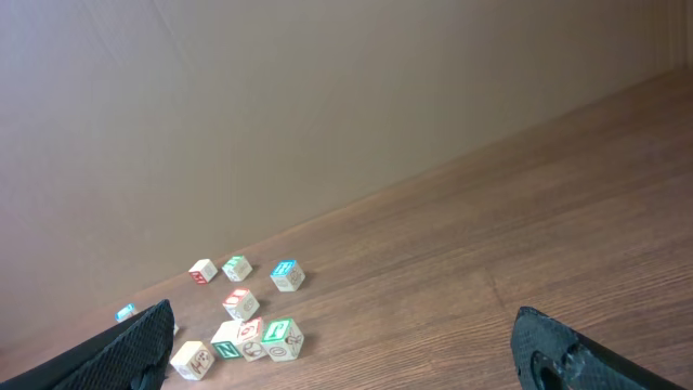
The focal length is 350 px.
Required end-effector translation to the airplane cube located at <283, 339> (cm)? 6.2 to the left; 20.9 down; 18.9 forward
